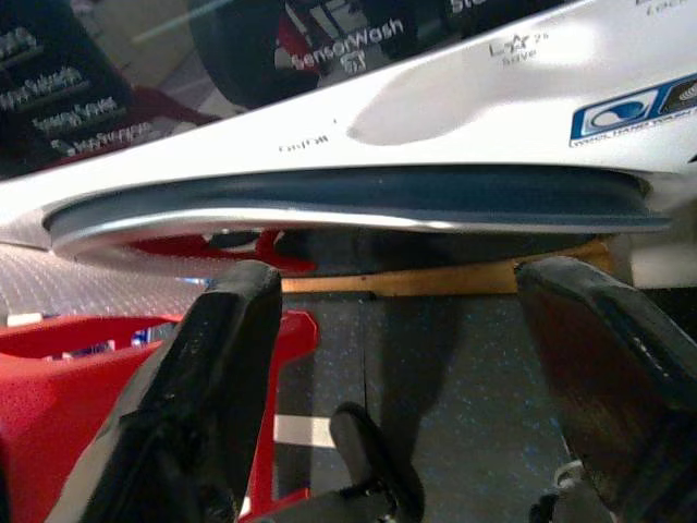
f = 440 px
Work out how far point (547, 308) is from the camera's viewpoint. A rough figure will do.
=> 9 cm.
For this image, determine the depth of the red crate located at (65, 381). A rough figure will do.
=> 32 cm.
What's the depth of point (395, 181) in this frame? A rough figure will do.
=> 17 cm.
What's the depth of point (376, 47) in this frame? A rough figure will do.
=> 10 cm.
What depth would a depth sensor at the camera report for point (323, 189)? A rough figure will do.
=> 17 cm.
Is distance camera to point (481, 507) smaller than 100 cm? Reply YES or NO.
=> YES.
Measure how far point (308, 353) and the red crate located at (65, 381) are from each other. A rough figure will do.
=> 46 cm.
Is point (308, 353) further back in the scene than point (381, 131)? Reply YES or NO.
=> YES.
